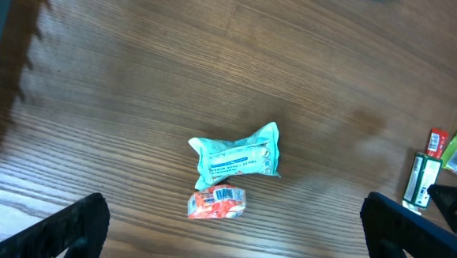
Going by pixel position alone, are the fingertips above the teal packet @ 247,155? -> No
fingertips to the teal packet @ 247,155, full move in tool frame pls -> Right 1.4 centimetres / down 12.2 centimetres / forward 20.9 centimetres
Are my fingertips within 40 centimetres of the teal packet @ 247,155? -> Yes
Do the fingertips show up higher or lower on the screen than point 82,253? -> Higher
